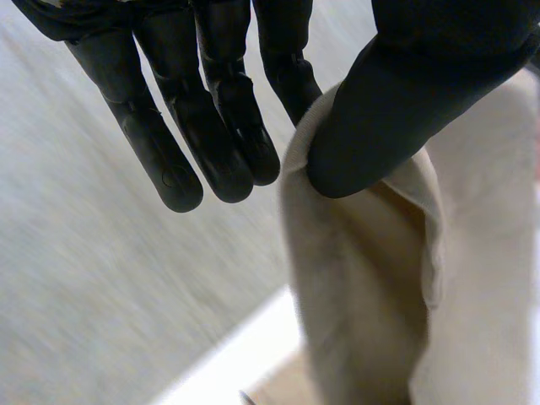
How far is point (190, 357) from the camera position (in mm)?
670

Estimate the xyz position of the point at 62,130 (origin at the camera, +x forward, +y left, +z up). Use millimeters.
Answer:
(628, 398, 144)

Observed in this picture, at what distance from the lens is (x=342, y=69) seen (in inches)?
37.48

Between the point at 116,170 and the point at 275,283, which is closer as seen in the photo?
the point at 116,170

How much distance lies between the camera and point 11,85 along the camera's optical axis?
60.3 centimetres

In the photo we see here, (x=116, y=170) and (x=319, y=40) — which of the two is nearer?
(x=116, y=170)

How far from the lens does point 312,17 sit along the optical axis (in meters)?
0.931

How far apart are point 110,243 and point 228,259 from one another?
9.49 inches

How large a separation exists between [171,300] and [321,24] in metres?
0.839

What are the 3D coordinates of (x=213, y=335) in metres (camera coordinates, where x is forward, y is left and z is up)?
(0.696, 0.122, -0.274)

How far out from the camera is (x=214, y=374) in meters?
0.605

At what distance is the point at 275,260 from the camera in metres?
0.780

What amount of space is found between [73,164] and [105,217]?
0.380 feet

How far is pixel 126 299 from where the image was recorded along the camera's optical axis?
63.5cm

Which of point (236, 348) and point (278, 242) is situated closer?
point (236, 348)

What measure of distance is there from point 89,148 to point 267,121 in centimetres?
40.2

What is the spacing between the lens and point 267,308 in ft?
2.462
